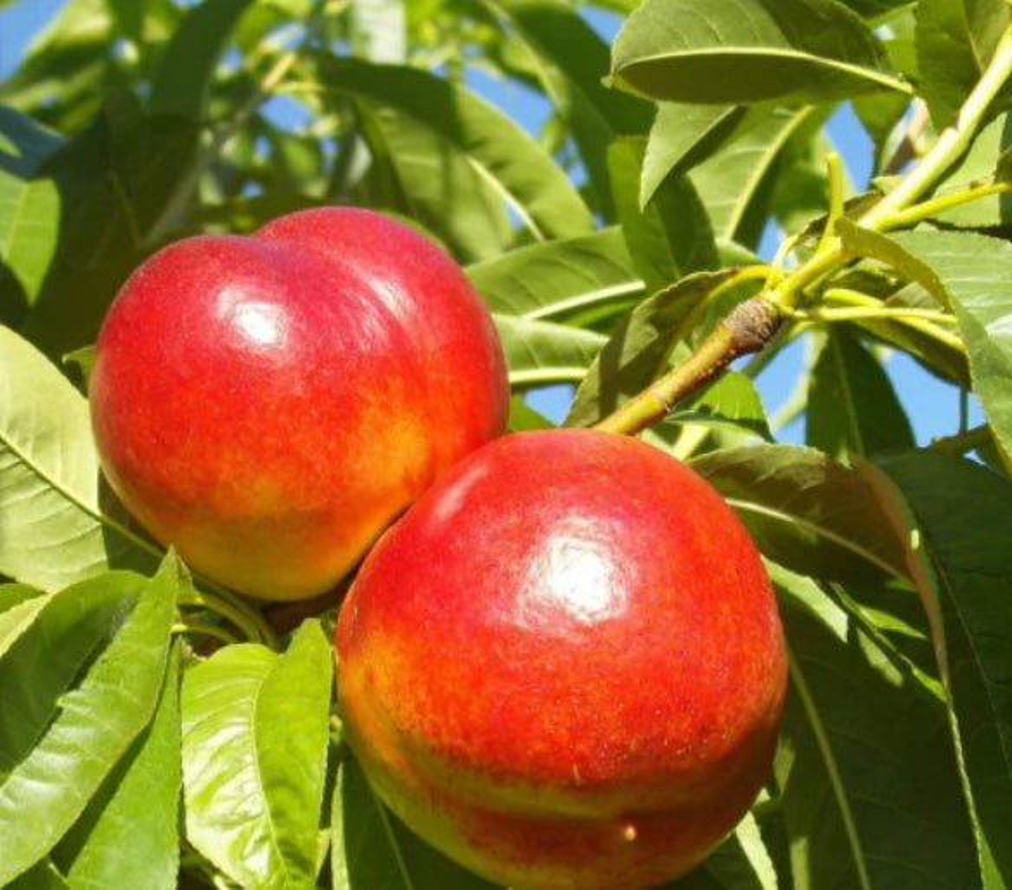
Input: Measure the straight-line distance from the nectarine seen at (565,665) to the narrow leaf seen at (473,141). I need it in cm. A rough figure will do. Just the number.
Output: 26
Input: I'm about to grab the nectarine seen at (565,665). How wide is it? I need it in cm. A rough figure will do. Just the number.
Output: 7
